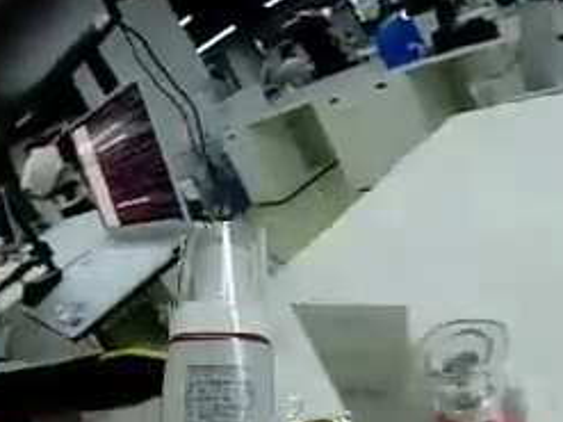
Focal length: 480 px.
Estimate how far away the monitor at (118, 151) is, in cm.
82.6
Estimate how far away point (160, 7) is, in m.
4.344
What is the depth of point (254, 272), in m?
0.134
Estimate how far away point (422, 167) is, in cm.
85.7
